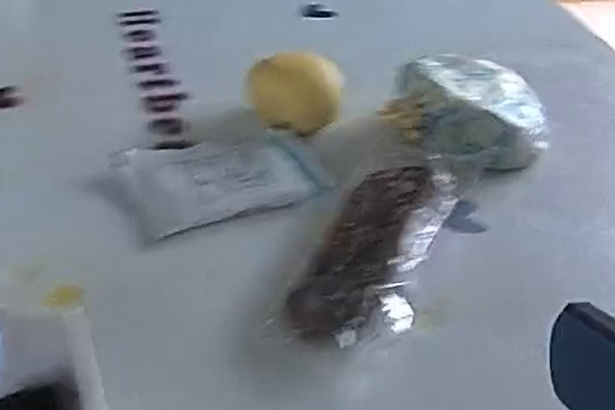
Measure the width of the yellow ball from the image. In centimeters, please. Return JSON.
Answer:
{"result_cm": 5.5}
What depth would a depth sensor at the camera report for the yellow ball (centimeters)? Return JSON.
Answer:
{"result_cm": 47.3}
